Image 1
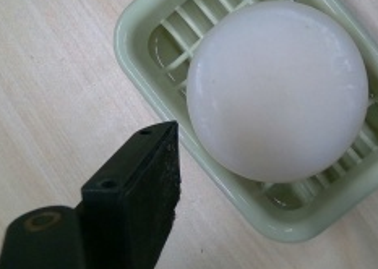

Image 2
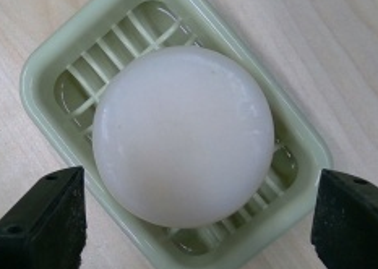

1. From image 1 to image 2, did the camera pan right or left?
right
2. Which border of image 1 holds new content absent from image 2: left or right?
left
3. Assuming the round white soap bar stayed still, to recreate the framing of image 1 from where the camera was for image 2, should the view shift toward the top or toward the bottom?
toward the bottom
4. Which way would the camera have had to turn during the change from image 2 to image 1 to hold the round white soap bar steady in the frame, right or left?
right
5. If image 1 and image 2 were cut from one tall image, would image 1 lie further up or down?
down
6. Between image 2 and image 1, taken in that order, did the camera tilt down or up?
down
